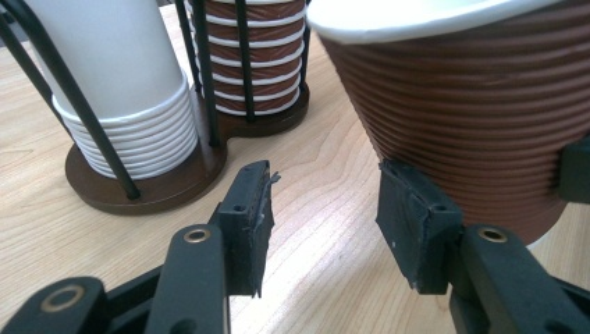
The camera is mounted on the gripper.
Distance from the surface at [393, 191] to the brown cup located at [461, 105]? Answer: Somewhere around 29 mm.
i need the depth for the brown cup located at [461, 105] Answer: It's about 75 mm away.
Taking depth into account, what's the distance between the surface at [187, 240] and the surface at [113, 56]? Answer: It's about 124 mm.
What distance separates the surface at [113, 56] from the camera? Answer: Its depth is about 145 mm.
From this vantage point, how far off is the surface at [393, 191]? Answer: It's about 87 mm away.
The surface at [138, 192] and the surface at [187, 240]: which of them is farther from the lens? Answer: My answer is the surface at [138, 192].
the depth at the surface at [505, 315]? Answer: The camera is 48 mm from the surface at [505, 315].
Find the distance between the surface at [134, 208] and the camera. Answer: 183 mm from the camera.
